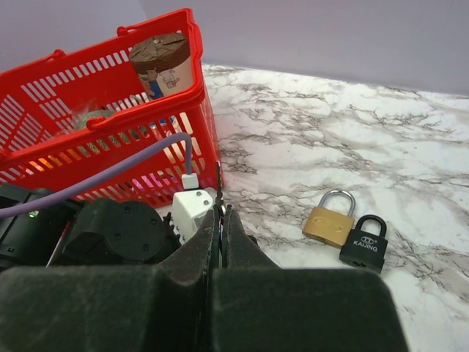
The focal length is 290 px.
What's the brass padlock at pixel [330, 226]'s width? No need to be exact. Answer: 6 centimeters
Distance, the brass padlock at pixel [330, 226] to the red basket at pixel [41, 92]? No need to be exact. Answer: 66 centimeters
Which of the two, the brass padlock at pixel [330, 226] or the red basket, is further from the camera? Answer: The red basket
